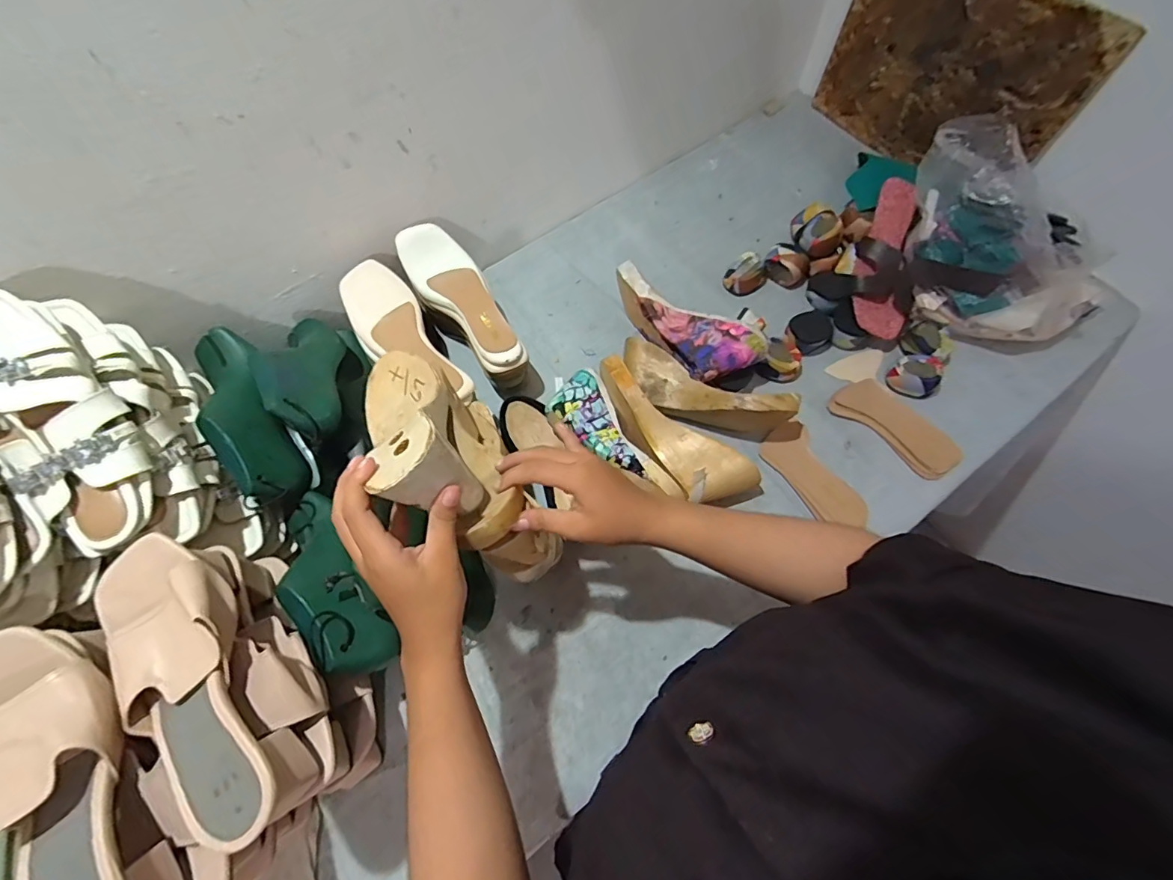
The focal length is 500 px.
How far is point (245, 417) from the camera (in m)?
0.55
